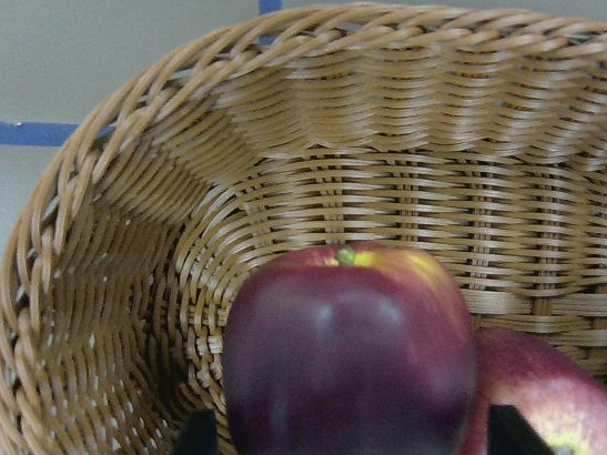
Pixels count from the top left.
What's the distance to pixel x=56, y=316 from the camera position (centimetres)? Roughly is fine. 17 cm
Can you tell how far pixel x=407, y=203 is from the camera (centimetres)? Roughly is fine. 22 cm
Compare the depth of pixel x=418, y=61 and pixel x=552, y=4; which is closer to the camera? pixel x=418, y=61
